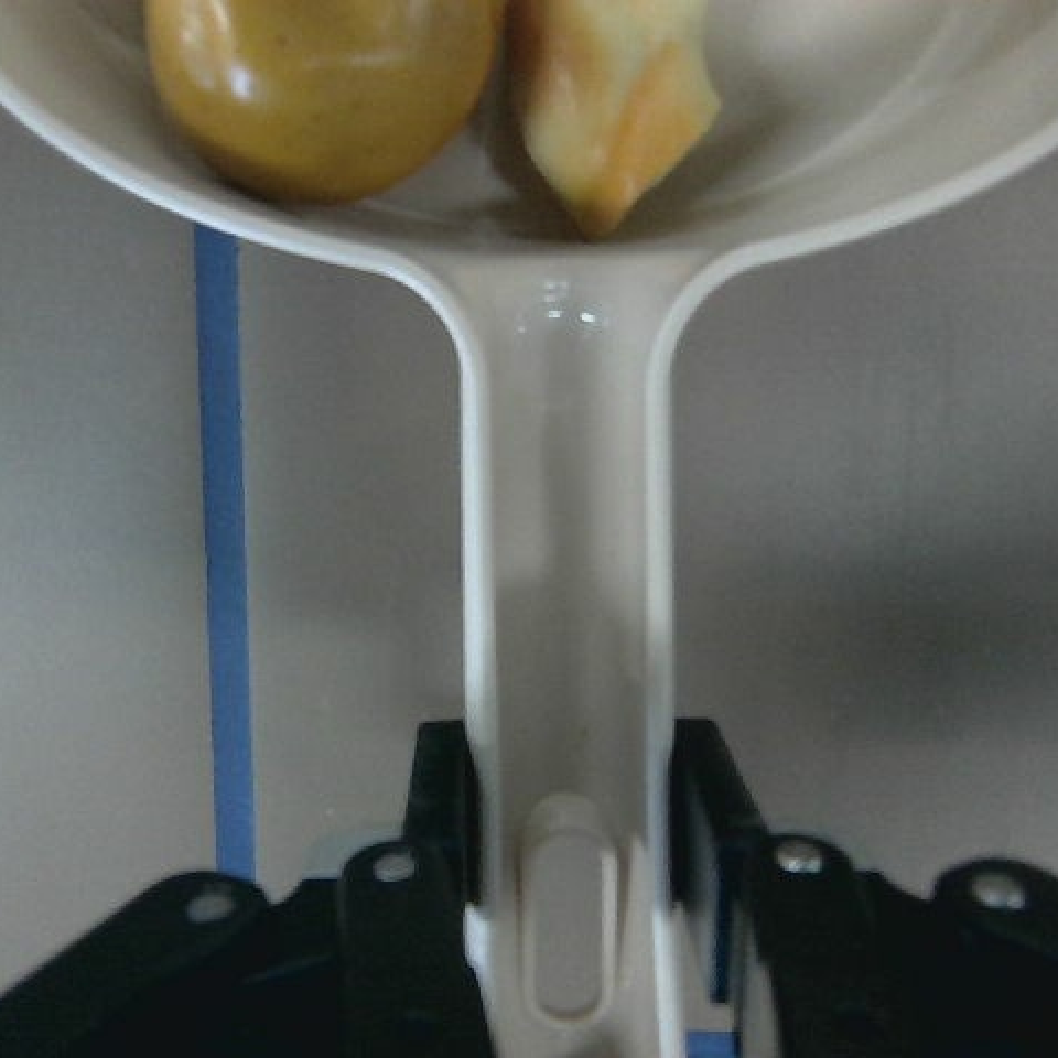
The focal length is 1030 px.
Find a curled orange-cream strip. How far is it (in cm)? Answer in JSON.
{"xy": [611, 100], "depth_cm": 18.5}
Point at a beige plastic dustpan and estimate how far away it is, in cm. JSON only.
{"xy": [567, 552], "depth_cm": 15.6}
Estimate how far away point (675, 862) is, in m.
0.147
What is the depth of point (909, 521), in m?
0.238
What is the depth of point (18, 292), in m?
0.239
